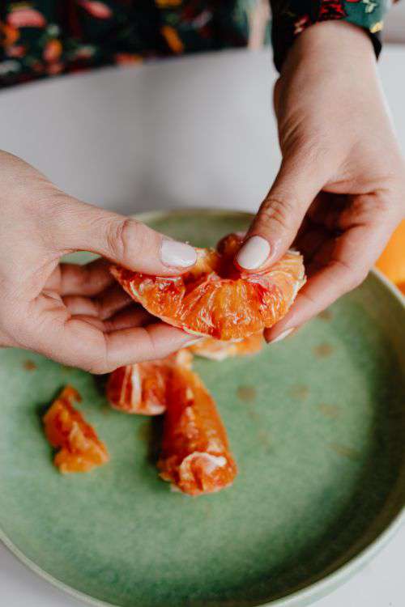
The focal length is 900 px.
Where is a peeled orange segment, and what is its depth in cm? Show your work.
Pixel: (219, 292)
Edges: (132, 295), (297, 290)
Size in pixels = √((297 - 132)² + (295 - 290)²) = 165 px
Actual size ≈ 6.8 cm
Distance from the camera = focal length × actual size / size in pixels = 900 × 6.8 / 165 = 37.1 cm
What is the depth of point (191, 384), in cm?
42.0
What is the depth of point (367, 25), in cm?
42.0
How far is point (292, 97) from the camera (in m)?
0.405
